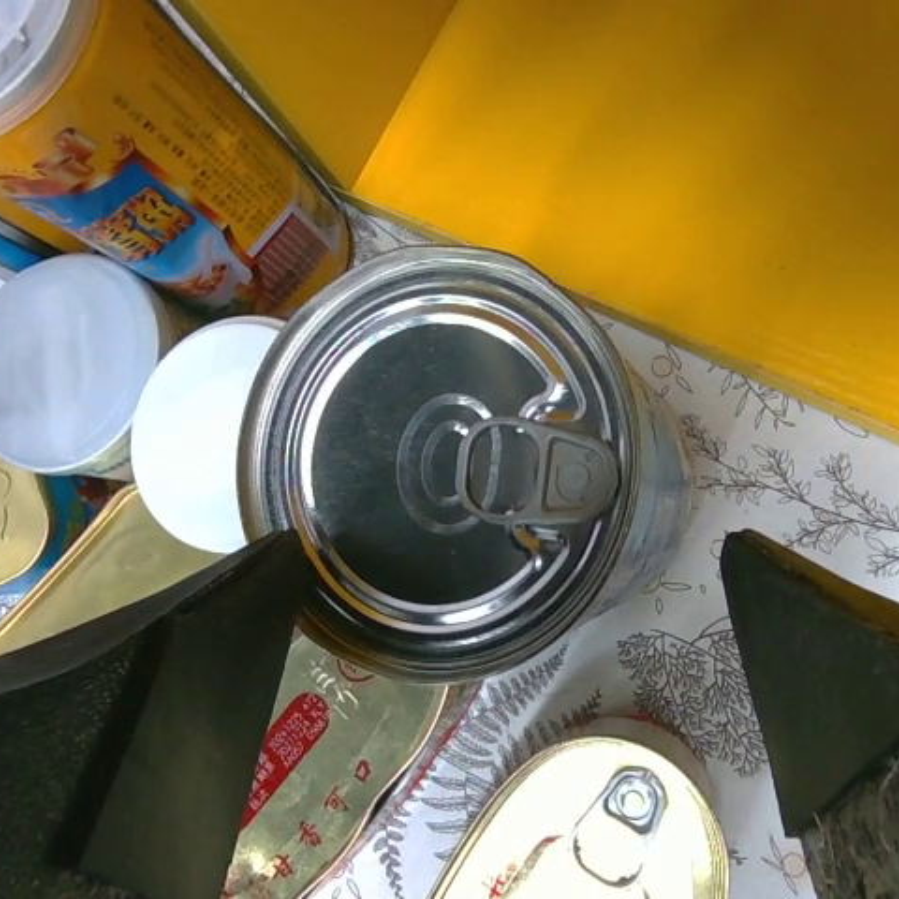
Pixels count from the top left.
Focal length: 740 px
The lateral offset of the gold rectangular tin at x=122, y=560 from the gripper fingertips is 12.2 cm to the left.
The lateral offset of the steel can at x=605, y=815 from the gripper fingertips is 2.4 cm to the right.
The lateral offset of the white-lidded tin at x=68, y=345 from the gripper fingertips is 13.6 cm to the left.
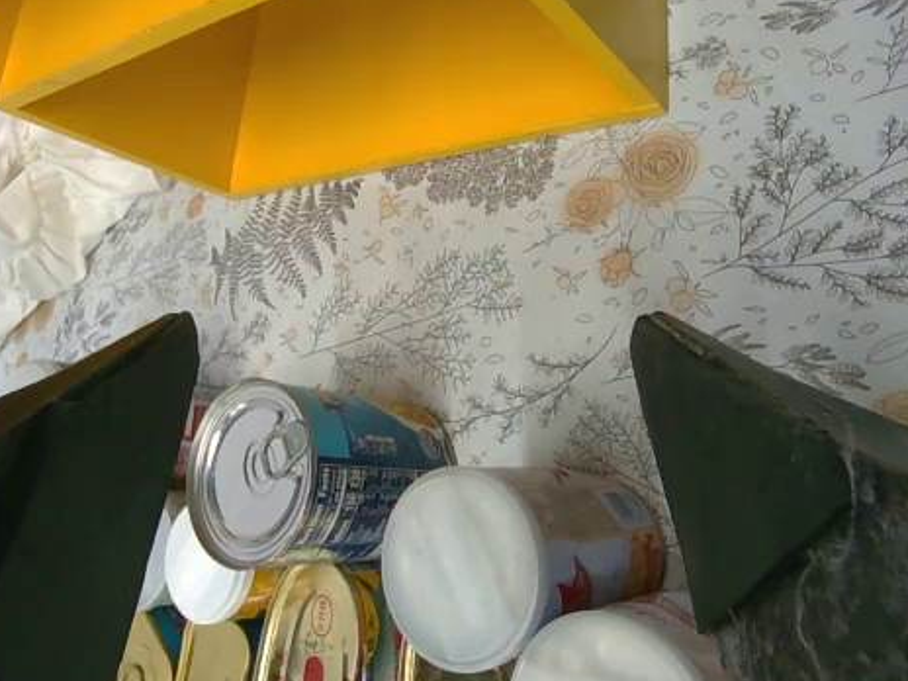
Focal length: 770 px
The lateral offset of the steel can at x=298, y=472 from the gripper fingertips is 5.3 cm to the left.
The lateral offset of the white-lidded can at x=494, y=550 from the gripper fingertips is 2.6 cm to the right.
